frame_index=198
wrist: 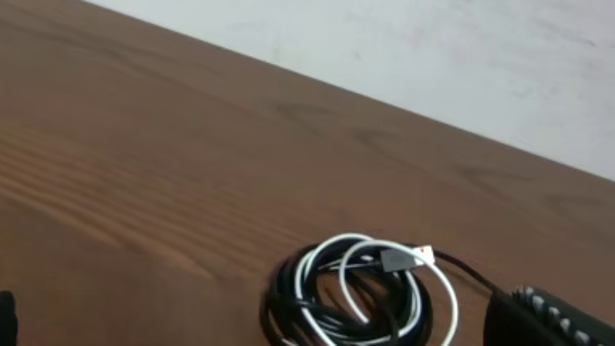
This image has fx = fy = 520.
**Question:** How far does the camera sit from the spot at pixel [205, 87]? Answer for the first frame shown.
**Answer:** 51.2 cm

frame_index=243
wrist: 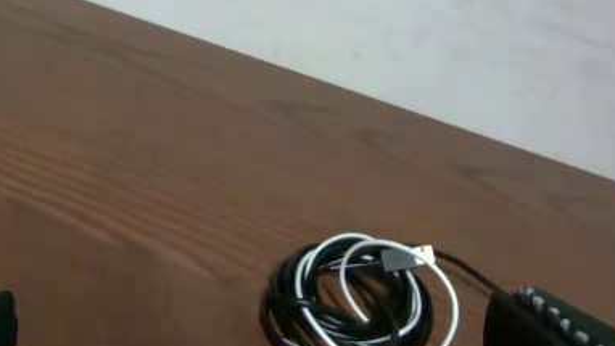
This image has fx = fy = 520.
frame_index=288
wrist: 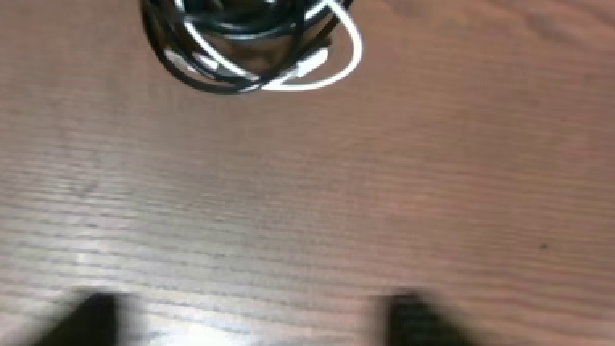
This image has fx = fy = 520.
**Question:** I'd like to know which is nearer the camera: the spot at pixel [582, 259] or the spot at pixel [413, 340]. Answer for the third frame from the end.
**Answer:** The spot at pixel [413, 340]

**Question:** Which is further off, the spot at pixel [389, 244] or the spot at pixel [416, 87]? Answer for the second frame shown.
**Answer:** The spot at pixel [416, 87]

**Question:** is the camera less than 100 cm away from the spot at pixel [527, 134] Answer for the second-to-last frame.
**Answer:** Yes

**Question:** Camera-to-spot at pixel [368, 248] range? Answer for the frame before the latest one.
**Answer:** 35.1 cm

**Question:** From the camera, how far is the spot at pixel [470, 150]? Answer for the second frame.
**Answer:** 58.5 cm

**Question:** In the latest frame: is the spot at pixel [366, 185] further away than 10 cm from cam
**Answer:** Yes

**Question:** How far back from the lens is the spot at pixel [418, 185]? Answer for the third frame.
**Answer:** 29.8 cm

